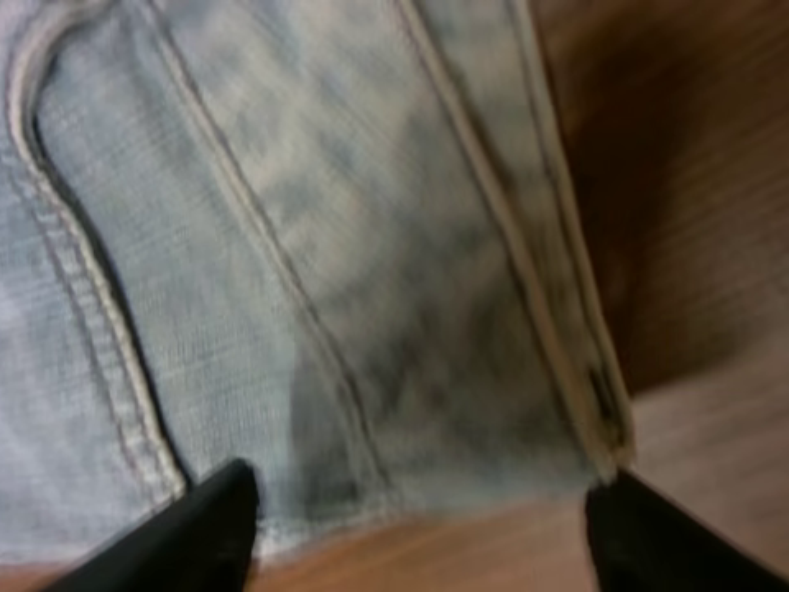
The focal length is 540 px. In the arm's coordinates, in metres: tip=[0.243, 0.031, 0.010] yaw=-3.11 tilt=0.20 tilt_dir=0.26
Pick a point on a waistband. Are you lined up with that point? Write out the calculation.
Waistband: pixel (559, 329)
Going straight down, the gripper lands at: (439, 416)
Error right in the image ≈ 0.023 m
Error up in the image ≈ 0.022 m
Image right, in the arm's axes = (cos(yaw), sin(yaw)) = (cos(-3.11), sin(-3.11)) = (-1.000, -0.032)
Image up, in the arm's axes = (-sin(yaw), cos(yaw)) = (0.032, -1.000)
Move = error right · image right + error up · image up = 0.023 · (-1.000, -0.032) + 0.022 · (0.032, -1.000) = (-0.022, -0.023) m
Target = tip + move = (0.243, 0.031) + (-0.022, -0.023) = (0.221, 0.008) m
Length of the move = √((-0.022)² + (-0.023)²) = 0.032 m
Lined up (within 0.02 m)? 0.032 ≥ 0.02, so no
